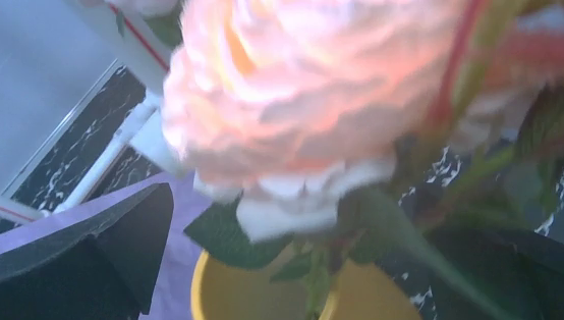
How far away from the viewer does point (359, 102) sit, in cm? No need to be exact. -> about 7 centimeters
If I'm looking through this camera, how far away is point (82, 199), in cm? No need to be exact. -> about 67 centimeters
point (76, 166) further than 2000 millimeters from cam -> nope
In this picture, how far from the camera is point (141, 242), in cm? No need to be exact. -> about 12 centimeters
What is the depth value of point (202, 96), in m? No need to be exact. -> about 0.08 meters
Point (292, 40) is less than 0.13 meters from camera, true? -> yep
